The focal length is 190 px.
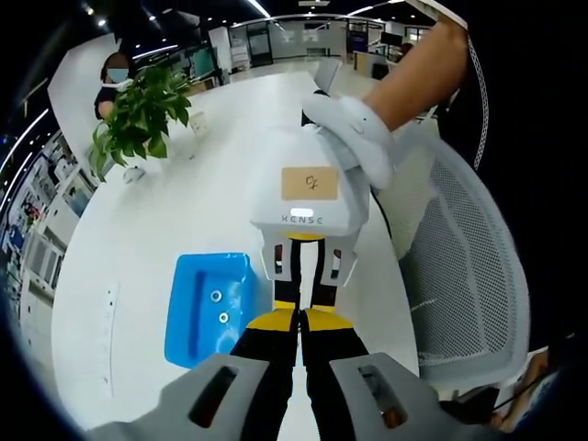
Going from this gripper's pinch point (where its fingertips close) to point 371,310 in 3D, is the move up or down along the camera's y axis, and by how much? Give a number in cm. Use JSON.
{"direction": "down", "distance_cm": 6.9}

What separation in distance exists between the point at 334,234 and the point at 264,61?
6.913 metres

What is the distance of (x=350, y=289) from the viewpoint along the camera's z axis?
26.6 centimetres

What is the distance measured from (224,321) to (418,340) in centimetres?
32.3

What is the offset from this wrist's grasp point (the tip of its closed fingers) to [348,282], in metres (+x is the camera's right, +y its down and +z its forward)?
(0.071, 0.032, 0.158)

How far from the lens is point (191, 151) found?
0.559m

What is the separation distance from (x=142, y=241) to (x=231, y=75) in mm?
6088

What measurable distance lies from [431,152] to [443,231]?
137mm

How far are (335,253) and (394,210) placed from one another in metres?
0.261

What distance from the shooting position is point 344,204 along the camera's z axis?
0.088m

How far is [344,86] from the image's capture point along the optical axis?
301.0cm

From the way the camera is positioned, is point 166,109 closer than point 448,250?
No

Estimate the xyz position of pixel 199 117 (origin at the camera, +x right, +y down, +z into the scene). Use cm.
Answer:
(-36.5, -38.6, 57.6)

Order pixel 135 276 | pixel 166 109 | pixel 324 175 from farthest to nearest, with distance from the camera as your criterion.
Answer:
pixel 166 109 > pixel 135 276 > pixel 324 175

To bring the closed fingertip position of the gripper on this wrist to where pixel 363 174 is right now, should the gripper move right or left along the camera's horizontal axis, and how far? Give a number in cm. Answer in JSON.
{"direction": "right", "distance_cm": 3.1}

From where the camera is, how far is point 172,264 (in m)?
0.311

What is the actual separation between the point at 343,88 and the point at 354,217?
385.2 cm

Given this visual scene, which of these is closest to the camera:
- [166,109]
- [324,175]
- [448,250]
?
[324,175]

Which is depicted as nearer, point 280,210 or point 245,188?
point 280,210

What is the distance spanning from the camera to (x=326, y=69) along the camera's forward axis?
83.3 centimetres

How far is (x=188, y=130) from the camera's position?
68.8 centimetres

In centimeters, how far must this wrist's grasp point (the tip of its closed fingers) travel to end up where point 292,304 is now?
5.9

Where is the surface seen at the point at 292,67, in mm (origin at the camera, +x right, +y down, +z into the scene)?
(-157, -4089, 3967)

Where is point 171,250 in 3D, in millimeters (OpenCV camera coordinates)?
(-257, 58, 330)

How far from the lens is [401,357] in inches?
7.60

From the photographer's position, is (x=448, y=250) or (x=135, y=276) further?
(x=135, y=276)

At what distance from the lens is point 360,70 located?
138.42 inches
